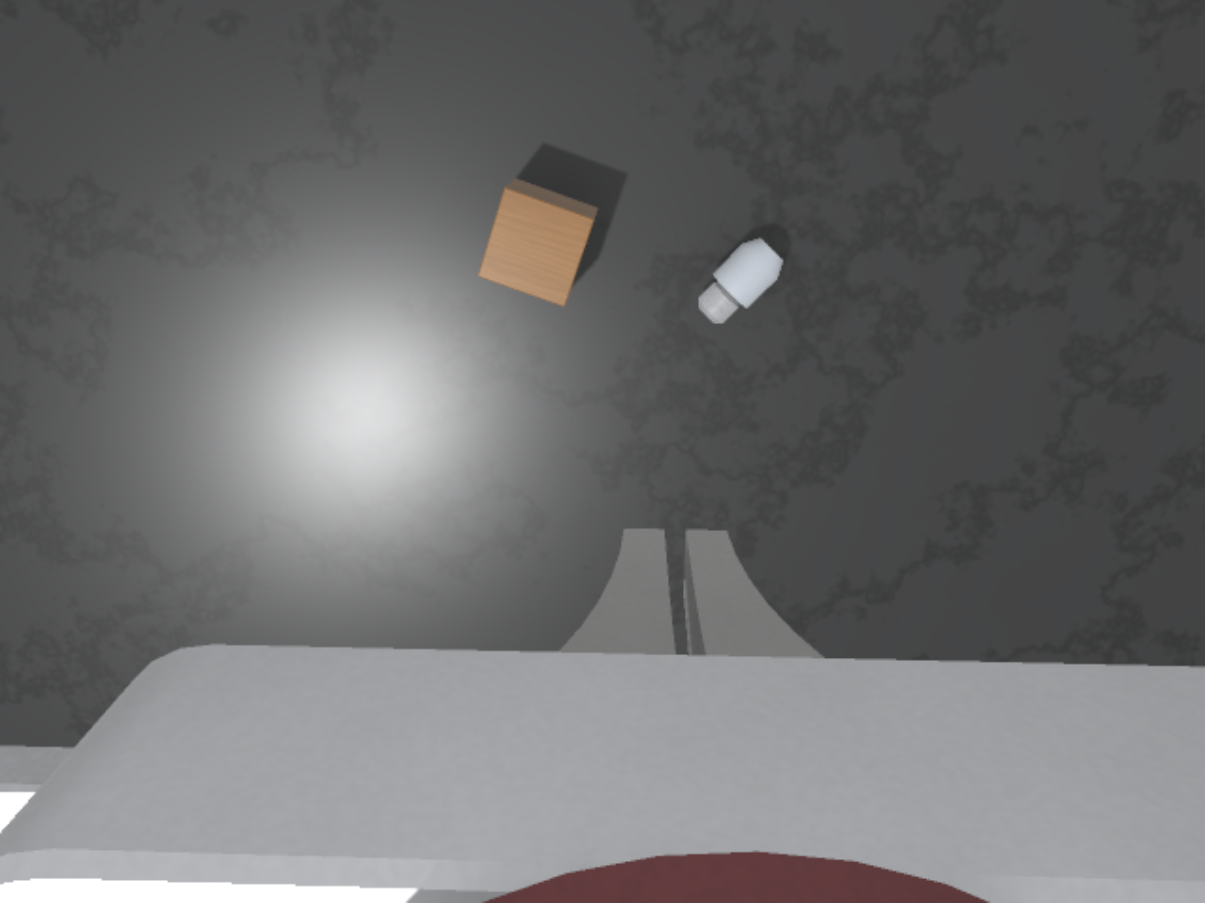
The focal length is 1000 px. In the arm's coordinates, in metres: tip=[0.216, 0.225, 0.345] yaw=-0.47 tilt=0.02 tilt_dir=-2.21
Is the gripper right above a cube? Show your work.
Cube: pixel (537, 241)
Going straight down, the gripper lands at: (652, 237)
Offset right in the image ≈ -0.045 m
Offset up in the image ≈ 0.003 m
Image right, in the arm's axes = (cos(yaw), sin(yaw)) = (cos(-0.47), sin(-0.47)) = (0.892, -0.453)
Image up, in the arm's axes = (-sin(yaw), cos(yaw)) = (0.453, 0.892)
Move = offset right × image right + offset up × image up = -0.045 × (0.892, -0.453) + 0.003 × (0.453, 0.892) = (-0.039, 0.023) m
Target = tip + move = (0.216, 0.225) + (-0.039, 0.023) = (0.177, 0.248) m
Distance to move = √((-0.039)² + 0.023²) = 0.045 m
Lined up (within 0.02 m)? 0.045 ≥ 0.02, so no
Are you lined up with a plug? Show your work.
Plug: pixel (740, 279)
Going straight down, the gripper lands at: (652, 237)
Offset right in the image ≈ 0.037 m
Offset up in the image ≈ -0.014 m
Image right, in the arm's axes = (cos(yaw), sin(yaw)) = (cos(-0.47), sin(-0.47)) = (0.892, -0.453)
Image up, in the arm's axes = (-sin(yaw), cos(yaw)) = (0.453, 0.892)
Move = offset right × image right + offset up × image up = 0.037 × (0.892, -0.453) + (-0.014) × (0.453, 0.892) = (0.027, -0.029) m
Target = tip + move = (0.216, 0.225) + (0.027, -0.029) = (0.243, 0.196) m
Distance to move = √(0.027² + (-0.029)²) = 0.040 m
Lined up (within 0.02 m)? 0.040 ≥ 0.02, so no
